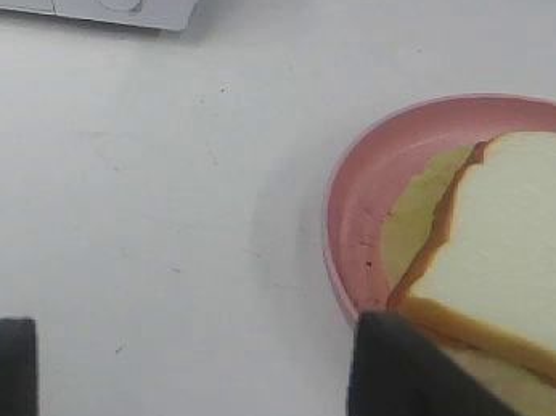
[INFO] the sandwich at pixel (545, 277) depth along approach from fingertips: 0.22 meters.
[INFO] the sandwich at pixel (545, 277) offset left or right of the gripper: Right 0.16 meters.
